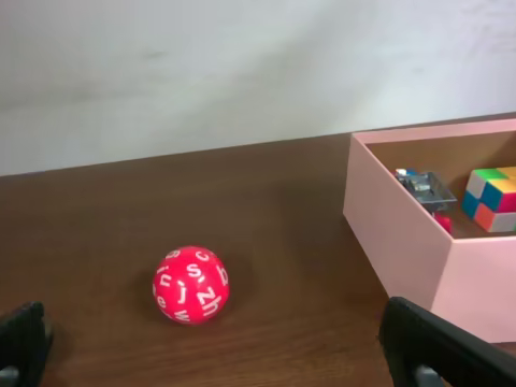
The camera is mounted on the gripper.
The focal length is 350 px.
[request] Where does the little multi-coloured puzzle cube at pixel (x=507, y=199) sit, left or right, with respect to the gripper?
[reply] right
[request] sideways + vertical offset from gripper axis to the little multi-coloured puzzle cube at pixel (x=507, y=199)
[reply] right: 286 millimetres, down: 82 millimetres
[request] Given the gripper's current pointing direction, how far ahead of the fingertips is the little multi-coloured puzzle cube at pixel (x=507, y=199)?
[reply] 235 millimetres
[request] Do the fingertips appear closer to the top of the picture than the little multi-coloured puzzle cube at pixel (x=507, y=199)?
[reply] no
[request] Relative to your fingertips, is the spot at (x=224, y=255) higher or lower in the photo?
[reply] higher
